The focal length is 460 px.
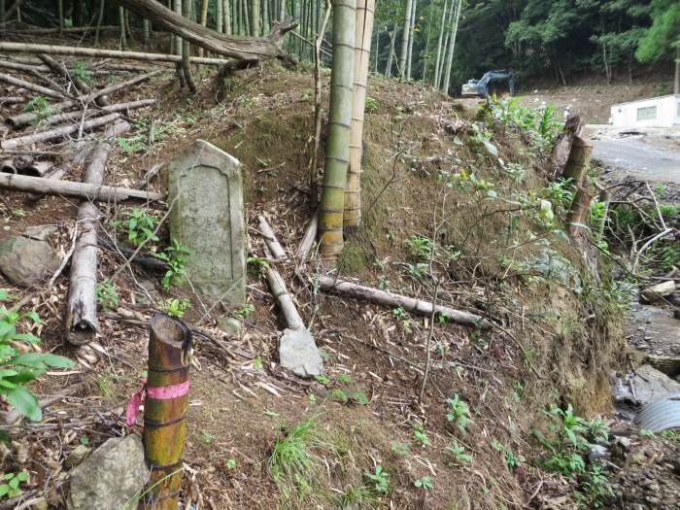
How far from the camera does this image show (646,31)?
2180 centimetres

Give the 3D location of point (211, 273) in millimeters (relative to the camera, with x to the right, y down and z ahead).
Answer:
(-928, 133, 3287)

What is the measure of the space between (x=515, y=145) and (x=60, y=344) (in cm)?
490

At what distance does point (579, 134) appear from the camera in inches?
213

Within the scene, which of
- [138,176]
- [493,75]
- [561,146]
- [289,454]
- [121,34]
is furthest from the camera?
[493,75]

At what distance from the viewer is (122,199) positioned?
3.60 meters

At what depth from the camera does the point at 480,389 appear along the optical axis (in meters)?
3.29

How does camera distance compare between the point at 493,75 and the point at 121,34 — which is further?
the point at 493,75

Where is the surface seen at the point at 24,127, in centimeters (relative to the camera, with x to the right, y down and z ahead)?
(-345, -139, 499)

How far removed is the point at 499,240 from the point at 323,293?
5.94ft

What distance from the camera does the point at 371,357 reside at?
10.8 feet

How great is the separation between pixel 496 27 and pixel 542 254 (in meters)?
31.7

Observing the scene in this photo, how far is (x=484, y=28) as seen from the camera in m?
30.9

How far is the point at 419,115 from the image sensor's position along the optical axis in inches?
201

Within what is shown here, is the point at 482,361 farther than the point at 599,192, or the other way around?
the point at 599,192

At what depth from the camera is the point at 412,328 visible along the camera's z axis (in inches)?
138

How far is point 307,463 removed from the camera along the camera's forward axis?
7.25 ft

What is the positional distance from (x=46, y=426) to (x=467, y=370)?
103 inches

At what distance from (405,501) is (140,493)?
1391 mm

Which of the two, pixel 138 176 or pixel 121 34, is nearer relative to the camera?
pixel 138 176

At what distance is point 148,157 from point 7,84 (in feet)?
10.0

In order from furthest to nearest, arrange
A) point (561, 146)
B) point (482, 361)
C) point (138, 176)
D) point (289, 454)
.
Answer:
point (561, 146) > point (138, 176) > point (482, 361) > point (289, 454)

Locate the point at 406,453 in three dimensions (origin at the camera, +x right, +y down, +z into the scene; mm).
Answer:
(381, 1135, 2609)
